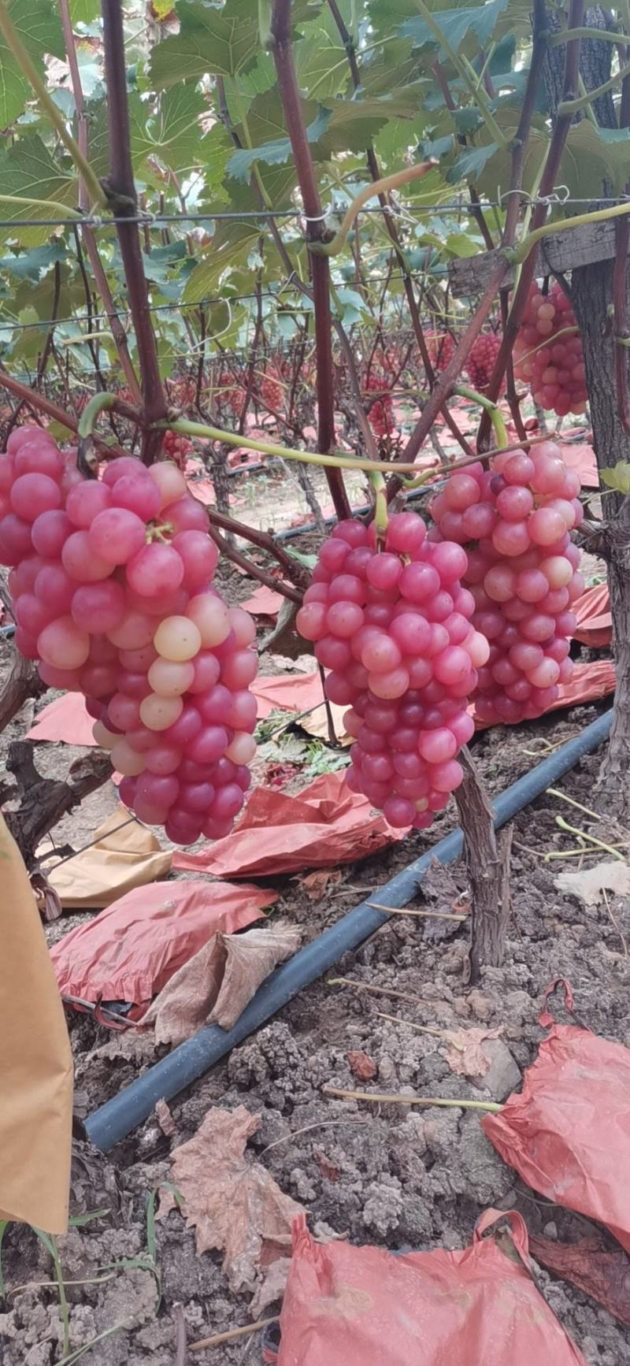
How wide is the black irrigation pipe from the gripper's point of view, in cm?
2.4

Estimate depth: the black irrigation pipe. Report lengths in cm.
91.6

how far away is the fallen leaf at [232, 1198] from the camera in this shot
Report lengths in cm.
71.9

